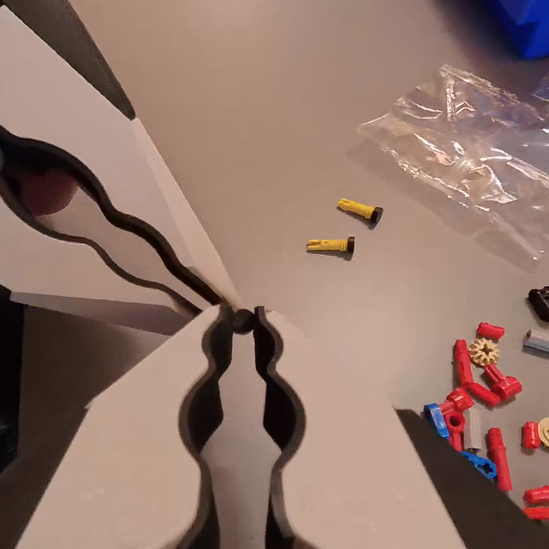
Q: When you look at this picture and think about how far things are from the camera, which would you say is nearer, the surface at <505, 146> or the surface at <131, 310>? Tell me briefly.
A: The surface at <131, 310> is nearer the lens.
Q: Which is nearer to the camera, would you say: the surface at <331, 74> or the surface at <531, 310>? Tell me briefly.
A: The surface at <531, 310> is closer to the camera.
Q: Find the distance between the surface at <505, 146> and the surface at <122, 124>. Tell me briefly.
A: About 218 millimetres, straight-line.
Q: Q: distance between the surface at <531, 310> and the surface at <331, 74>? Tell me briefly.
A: Best guess: 181 millimetres.
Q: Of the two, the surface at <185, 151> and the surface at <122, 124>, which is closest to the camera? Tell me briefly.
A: The surface at <122, 124> is closer to the camera.
